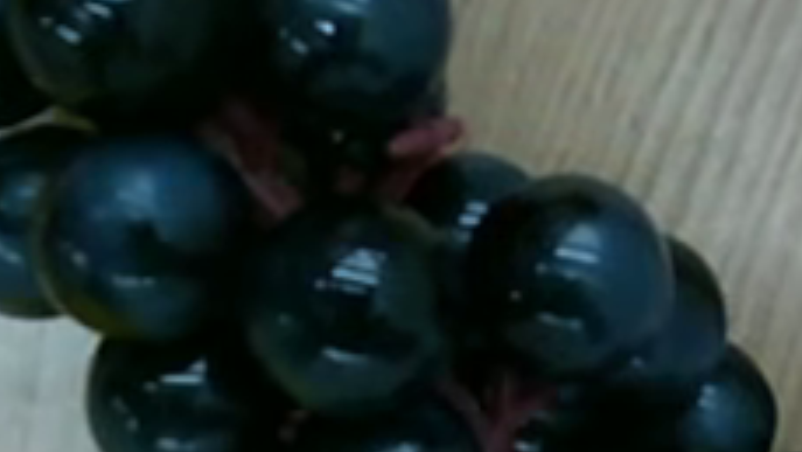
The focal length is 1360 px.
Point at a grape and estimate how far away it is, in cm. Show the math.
Location: (330, 296)
Opposite edges: (344, 211), (344, 415)
Apparent size = 415 - 211 = 204 px
Real size ≈ 1.9 cm
Distance from the camera = focal length · real size / apparent size = 1360 · 1.9 / 204 = 12.7 cm
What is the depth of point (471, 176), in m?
0.14
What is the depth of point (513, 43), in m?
0.16
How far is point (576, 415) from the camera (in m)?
0.15
